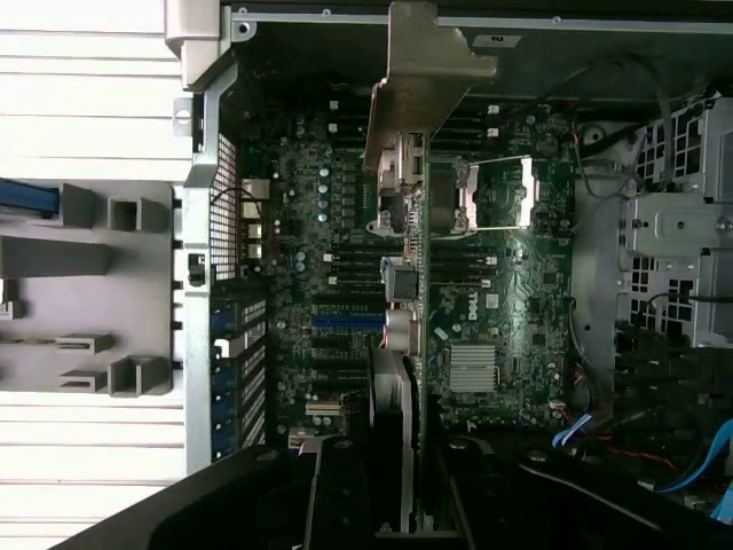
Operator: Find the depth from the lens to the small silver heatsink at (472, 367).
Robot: 42.3 cm
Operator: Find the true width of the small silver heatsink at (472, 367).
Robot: 4.3 cm
